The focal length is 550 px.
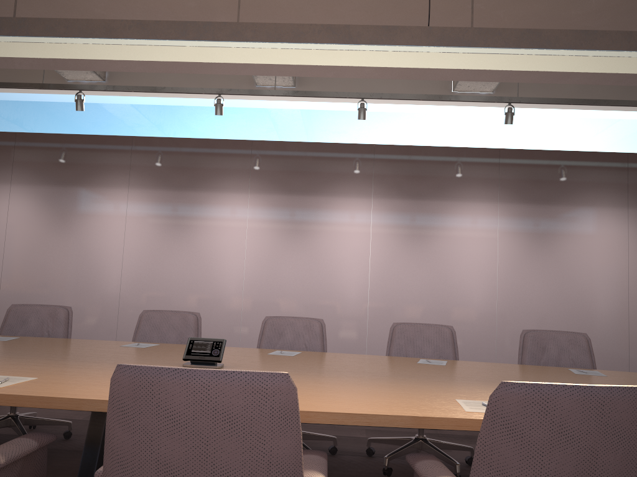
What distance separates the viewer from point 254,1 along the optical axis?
374 cm

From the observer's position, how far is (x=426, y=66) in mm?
2983

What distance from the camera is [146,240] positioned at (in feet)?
22.9

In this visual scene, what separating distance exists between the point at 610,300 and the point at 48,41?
21.1ft

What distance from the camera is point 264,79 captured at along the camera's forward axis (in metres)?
6.86

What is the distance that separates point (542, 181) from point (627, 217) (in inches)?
43.2

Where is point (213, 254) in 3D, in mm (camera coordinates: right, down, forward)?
(-1323, 207, 6923)

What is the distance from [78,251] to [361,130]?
3968 mm

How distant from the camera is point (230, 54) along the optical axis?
2960mm

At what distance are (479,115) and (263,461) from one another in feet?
21.8

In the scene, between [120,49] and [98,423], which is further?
[120,49]

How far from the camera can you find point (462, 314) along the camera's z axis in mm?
6698

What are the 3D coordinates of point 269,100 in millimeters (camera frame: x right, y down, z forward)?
(-657, -1854, 7424)

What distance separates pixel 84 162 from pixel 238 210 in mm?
2111

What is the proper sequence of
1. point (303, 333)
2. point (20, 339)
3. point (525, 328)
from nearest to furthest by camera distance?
point (20, 339)
point (303, 333)
point (525, 328)

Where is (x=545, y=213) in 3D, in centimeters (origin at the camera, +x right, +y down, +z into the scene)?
(278, -31, 677)

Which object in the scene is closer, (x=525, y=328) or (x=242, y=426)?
(x=242, y=426)

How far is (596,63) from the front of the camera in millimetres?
2852

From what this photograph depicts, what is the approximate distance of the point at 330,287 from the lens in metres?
6.81

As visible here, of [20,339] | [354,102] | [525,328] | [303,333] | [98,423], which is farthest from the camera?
[354,102]

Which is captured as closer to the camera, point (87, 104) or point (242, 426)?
point (242, 426)

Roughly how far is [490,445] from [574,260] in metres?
5.89

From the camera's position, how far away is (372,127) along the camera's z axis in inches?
288
